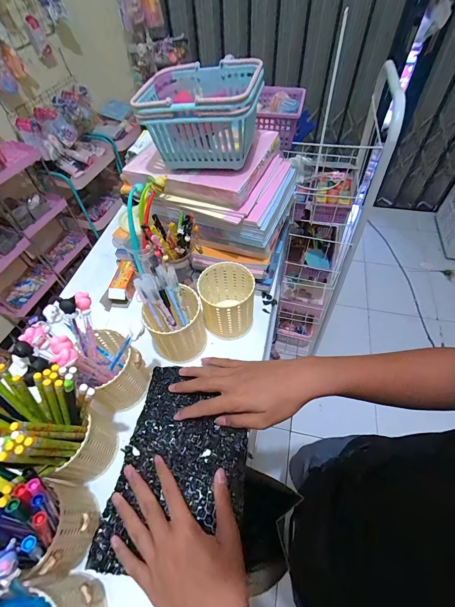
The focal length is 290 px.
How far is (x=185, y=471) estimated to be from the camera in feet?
1.249

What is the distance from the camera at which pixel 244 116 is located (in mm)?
350

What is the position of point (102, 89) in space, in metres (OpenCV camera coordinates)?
(-0.706, -1.210, 1.665)

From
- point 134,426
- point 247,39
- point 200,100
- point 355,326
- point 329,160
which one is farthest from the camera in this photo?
point 355,326

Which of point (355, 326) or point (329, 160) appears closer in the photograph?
point (329, 160)

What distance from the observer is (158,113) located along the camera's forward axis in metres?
0.370

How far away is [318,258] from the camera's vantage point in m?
1.167

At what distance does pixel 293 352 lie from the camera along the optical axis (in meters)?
1.658

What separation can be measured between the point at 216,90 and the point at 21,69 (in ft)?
4.694

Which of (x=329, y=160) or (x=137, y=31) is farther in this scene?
(x=137, y=31)

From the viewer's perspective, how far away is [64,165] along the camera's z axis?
1503 millimetres

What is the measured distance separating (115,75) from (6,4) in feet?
1.743

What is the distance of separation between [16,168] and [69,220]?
1.258 ft

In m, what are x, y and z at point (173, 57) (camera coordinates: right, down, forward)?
(-0.269, -1.232, 1.478)

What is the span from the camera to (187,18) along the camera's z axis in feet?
5.126

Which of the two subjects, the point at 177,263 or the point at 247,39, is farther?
the point at 247,39

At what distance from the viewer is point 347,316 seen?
188.0cm

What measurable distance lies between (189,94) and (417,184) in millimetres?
2419

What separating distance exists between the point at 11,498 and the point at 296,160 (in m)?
1.118

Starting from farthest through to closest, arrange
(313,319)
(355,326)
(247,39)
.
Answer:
1. (355,326)
2. (247,39)
3. (313,319)

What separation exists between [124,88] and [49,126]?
536mm

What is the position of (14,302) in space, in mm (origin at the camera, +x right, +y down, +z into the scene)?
(-1056, -6, 1457)

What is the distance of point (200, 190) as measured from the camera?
1.432 ft
